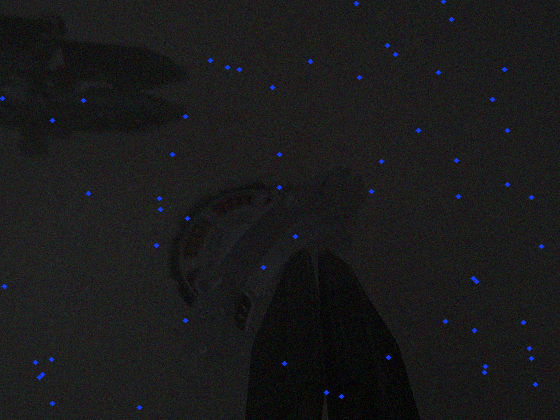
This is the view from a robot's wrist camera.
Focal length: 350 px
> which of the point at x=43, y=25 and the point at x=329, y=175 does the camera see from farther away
The more distant is the point at x=43, y=25.
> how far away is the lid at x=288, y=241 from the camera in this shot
It's about 4.0 inches away.
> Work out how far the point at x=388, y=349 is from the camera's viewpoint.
Around 2.6 inches.
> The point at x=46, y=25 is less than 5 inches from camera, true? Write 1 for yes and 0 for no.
0
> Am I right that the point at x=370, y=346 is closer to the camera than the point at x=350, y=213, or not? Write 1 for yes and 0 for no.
1
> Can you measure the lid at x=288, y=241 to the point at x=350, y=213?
Approximately 1.1 inches.
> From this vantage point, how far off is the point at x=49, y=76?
Its depth is about 7.4 inches.
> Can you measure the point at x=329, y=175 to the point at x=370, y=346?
Just about 2.2 inches.
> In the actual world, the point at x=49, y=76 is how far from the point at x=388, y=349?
Roughly 8.4 inches.
